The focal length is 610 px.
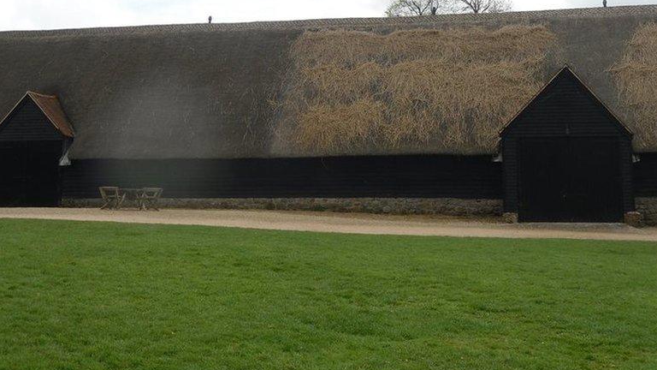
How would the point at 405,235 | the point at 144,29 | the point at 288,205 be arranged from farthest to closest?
the point at 144,29 > the point at 288,205 > the point at 405,235

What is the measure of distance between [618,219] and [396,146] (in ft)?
26.7

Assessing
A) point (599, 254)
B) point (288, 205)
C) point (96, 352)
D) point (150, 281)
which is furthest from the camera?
point (288, 205)

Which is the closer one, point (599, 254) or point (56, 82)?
point (599, 254)

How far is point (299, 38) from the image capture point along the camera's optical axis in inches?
1116

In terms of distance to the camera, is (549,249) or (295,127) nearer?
(549,249)

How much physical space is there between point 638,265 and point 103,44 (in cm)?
2638

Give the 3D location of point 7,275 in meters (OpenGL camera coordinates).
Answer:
(-4.91, -1.39, -9.66)

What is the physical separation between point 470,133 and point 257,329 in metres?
16.7

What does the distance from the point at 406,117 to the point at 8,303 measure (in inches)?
683

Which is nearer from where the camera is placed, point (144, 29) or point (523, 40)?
point (523, 40)

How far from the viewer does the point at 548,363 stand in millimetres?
6486

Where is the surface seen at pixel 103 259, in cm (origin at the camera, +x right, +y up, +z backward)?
(-401, -134, -1115)

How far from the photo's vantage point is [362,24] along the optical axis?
95.0 ft

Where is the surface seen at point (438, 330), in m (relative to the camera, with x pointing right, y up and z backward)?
(1.38, -1.82, -7.60)

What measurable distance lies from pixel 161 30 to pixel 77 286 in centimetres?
2376

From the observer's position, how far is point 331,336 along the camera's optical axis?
729cm

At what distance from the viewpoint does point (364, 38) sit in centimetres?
2753

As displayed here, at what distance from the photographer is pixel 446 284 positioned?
9.97 m

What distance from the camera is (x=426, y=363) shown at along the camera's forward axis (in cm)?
647

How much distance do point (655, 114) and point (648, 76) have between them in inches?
82.6

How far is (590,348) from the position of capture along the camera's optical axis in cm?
702

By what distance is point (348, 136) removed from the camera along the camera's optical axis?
923 inches
